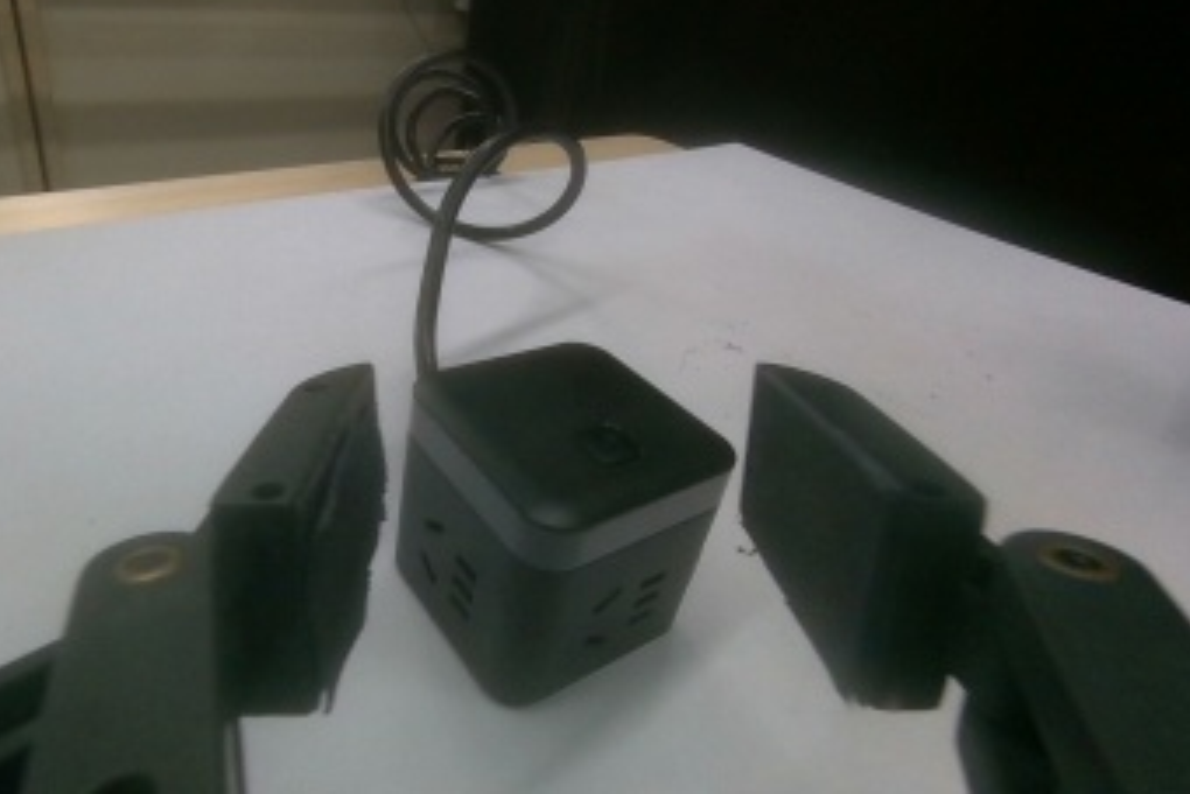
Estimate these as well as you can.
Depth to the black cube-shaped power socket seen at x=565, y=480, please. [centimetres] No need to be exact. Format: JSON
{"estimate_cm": 15}
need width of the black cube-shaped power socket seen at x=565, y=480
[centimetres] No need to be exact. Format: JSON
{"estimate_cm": 7}
